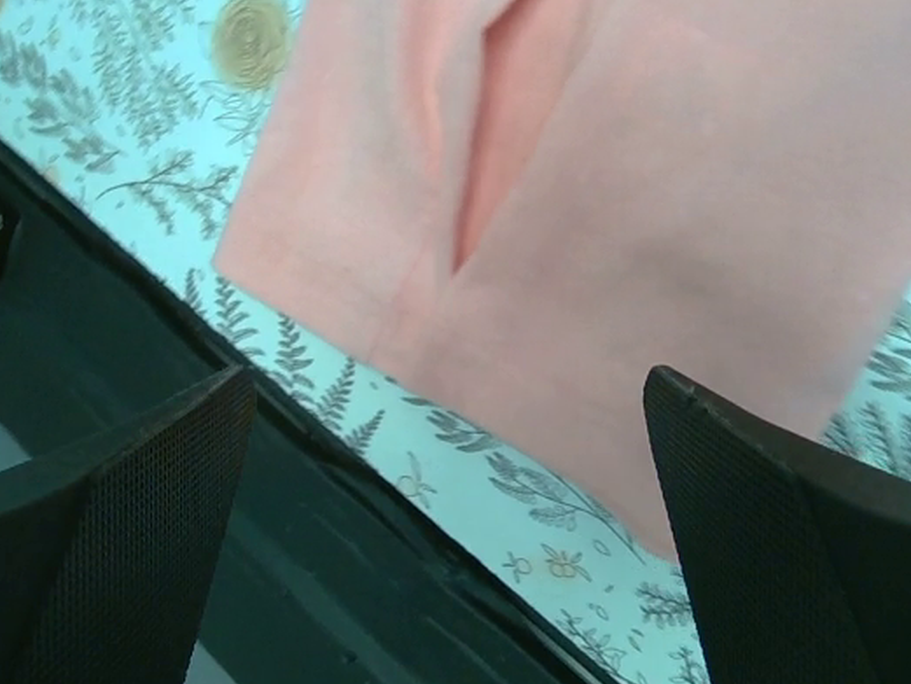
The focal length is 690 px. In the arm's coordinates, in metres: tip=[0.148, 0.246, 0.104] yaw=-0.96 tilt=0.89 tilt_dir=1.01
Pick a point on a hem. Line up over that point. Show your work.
Hem: pixel (649, 529)
Spot straight below the gripper: (569, 334)
Offset right in the image ≈ 0.028 m
Offset up in the image ≈ -0.063 m
Image right, in the arm's axes = (cos(yaw), sin(yaw)) = (cos(-0.96), sin(-0.96)) = (0.574, -0.819)
Image up, in the arm's axes = (-sin(yaw), cos(yaw)) = (0.819, 0.574)
Move = offset right × image right + offset up × image up = 0.028 × (0.574, -0.819) + (-0.063) × (0.819, 0.574) = (-0.036, -0.059) m
Goal = tip + move = (0.148, 0.246) + (-0.036, -0.059) = (0.112, 0.187) m
Distance to move = √((-0.036)² + (-0.059)²) = 0.069 m
Already lined up (within 0.02 m)? 0.069 ≥ 0.02, so no
